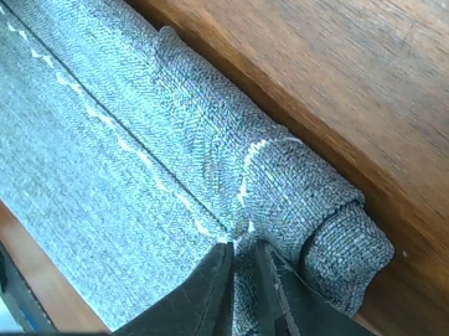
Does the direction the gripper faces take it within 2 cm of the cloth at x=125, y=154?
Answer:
No.
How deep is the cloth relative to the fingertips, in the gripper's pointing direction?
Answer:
5.4 cm.
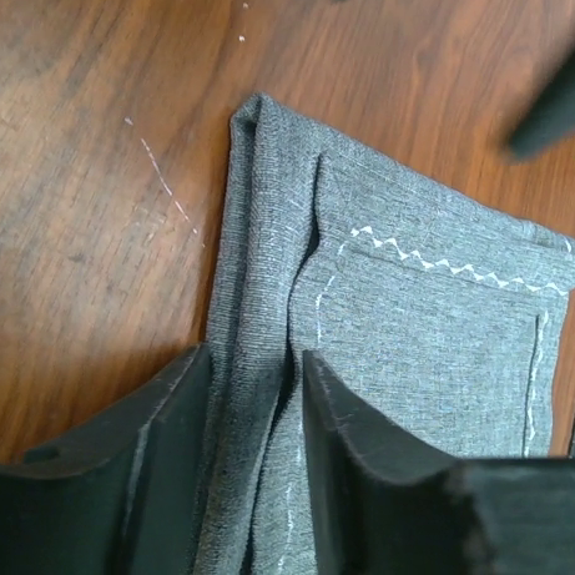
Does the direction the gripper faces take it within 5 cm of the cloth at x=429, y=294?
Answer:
No.
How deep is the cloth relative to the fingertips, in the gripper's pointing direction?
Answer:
6.1 cm.
